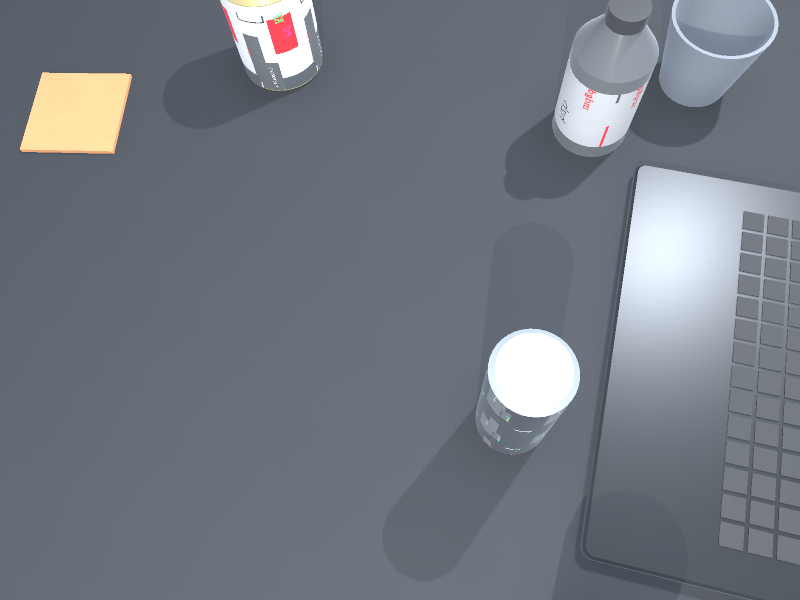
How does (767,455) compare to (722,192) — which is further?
(722,192)

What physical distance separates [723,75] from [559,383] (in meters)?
0.34

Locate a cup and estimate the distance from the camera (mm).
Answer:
[715, 34], 618 mm

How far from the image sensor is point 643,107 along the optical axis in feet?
2.06

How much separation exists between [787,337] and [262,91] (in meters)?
0.49

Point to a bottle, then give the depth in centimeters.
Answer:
(605, 78), 51.9 centimeters

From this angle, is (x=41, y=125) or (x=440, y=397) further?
(x=41, y=125)

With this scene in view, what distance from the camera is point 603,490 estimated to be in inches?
19.49

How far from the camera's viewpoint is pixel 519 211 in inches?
23.35

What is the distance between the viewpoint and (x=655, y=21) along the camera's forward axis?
2.170 feet

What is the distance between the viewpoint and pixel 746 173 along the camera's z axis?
0.60 m

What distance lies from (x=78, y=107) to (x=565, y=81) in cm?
43.6

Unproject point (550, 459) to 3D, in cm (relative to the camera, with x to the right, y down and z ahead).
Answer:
(11.0, 11.7, 51.6)

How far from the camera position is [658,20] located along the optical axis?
0.66 m

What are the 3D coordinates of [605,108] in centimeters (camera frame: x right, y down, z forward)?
(16.0, -14.9, 54.8)

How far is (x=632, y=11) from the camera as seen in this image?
0.49 metres

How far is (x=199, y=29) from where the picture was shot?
0.68 m

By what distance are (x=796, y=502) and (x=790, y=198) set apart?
0.24m

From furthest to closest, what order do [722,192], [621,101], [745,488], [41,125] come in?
[41,125] → [722,192] → [621,101] → [745,488]
